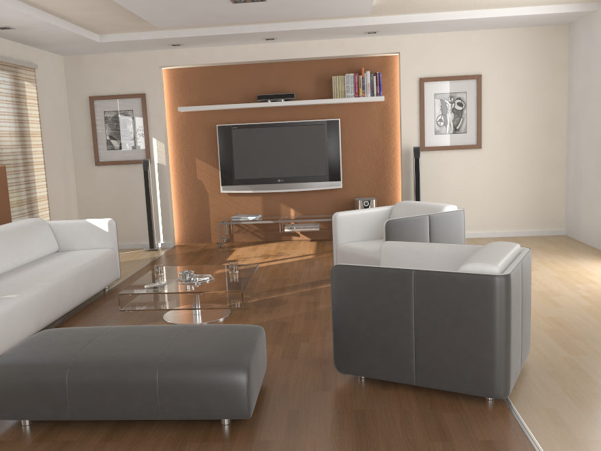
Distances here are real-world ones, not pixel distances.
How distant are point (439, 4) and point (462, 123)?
176cm

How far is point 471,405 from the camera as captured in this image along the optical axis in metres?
2.97

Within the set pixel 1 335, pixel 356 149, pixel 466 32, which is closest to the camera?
pixel 1 335

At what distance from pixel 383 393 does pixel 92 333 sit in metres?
1.58

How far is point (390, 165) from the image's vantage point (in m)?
7.79

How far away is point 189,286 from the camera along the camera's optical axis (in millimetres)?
4388

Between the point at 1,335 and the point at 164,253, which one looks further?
the point at 164,253

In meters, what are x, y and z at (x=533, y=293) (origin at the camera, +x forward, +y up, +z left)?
(4.93, -0.55, -1.88)

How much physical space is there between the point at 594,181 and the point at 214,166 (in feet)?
14.9

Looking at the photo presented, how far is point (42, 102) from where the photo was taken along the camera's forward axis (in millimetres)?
7009

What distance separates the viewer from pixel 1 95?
6116 millimetres

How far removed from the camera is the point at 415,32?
718 cm

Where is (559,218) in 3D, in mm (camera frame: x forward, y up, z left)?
(7523, 87, -3191)

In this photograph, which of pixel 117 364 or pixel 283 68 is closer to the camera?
pixel 117 364

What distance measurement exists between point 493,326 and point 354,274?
2.39 ft

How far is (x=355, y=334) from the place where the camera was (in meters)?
3.22

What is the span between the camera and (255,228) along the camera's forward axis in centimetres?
797

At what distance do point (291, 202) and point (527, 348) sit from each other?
16.0 feet

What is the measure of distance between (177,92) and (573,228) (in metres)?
5.20

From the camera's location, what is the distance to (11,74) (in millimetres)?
6312

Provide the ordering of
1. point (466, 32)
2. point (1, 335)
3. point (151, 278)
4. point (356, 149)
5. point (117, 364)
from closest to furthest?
point (117, 364)
point (1, 335)
point (151, 278)
point (466, 32)
point (356, 149)

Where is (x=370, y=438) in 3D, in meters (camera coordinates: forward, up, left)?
(2.68, -0.95, -0.31)

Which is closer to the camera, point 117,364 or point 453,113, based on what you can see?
point 117,364
